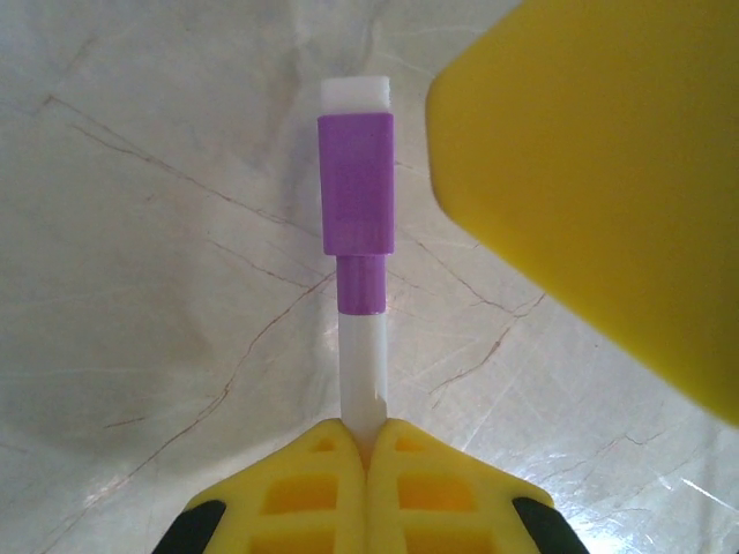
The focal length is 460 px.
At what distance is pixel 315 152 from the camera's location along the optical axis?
88mm

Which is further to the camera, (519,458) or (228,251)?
(519,458)

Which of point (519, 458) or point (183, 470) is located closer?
point (183, 470)

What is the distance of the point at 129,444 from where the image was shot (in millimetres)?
85

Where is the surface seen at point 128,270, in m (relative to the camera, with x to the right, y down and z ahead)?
(-0.040, -0.001, 0.078)

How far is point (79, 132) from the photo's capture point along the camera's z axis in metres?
0.070

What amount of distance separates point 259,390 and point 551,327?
0.088 m

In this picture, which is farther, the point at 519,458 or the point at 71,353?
the point at 519,458

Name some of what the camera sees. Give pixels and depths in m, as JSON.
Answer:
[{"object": "purple cap", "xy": [357, 185], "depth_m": 0.077}, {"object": "purple-capped pen", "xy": [360, 371], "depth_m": 0.083}]

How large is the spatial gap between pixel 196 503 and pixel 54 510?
0.040 m

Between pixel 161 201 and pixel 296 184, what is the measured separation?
0.081 feet

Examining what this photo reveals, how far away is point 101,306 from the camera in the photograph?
0.077 meters

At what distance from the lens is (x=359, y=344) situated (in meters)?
0.082

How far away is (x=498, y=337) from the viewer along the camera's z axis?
12.5cm

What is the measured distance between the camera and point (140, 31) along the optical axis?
0.230ft

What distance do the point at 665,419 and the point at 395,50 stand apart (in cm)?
18.4

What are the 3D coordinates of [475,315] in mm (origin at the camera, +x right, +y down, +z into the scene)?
(29, 10, 119)

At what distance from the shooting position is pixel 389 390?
11.2cm
